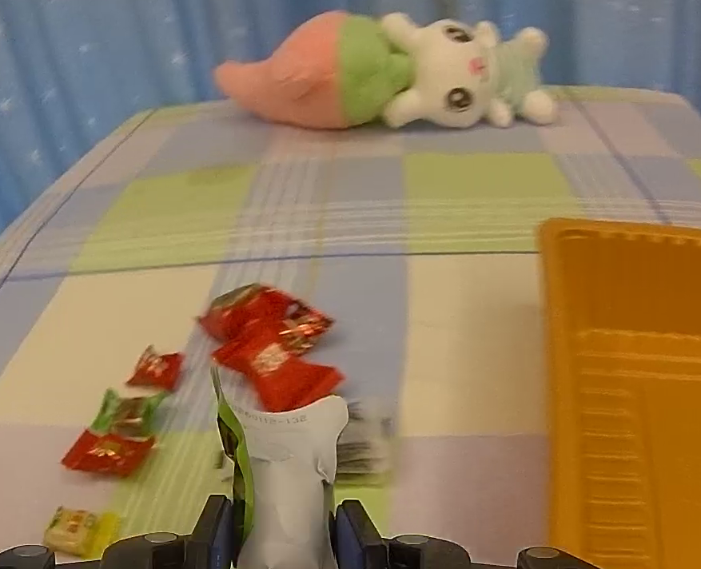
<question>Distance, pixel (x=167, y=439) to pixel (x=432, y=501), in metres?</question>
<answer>About 0.156 m.</answer>
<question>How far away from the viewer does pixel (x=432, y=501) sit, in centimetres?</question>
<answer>I'd say 27.6 cm.</answer>
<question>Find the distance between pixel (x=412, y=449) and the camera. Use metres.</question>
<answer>Maybe 0.305 m.</answer>
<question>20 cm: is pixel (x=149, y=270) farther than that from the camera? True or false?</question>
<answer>True</answer>
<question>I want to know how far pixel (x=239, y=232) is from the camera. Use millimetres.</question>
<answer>It's 505 mm away.</answer>
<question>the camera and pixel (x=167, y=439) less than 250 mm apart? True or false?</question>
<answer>False</answer>
